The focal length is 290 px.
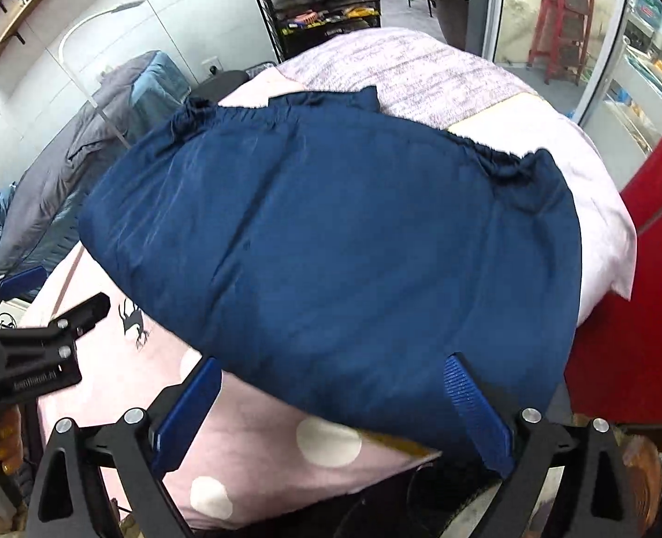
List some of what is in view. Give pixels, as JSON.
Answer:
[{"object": "red panel", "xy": [658, 251]}]

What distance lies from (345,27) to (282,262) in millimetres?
911

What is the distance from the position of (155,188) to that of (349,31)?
2.725ft

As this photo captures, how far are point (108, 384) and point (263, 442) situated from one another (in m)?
0.330

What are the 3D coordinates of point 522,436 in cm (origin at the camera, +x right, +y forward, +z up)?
(5.5, 5.7, -4.7)

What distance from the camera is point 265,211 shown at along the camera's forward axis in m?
0.216

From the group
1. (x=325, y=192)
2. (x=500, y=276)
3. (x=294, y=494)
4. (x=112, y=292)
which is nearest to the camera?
(x=500, y=276)

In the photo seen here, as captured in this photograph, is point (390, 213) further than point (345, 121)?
No

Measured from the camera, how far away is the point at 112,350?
1.278ft

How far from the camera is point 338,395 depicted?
16.8cm

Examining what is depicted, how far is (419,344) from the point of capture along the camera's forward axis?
0.161 metres

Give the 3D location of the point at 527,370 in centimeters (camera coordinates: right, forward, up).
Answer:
(12.2, 13.9, -6.3)

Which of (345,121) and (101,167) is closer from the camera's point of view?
(345,121)

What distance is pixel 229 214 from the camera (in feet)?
0.735

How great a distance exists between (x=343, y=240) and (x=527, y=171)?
0.576ft

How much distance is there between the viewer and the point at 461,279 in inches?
6.95

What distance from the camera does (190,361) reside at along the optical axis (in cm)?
35.1

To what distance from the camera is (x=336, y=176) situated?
21.6cm
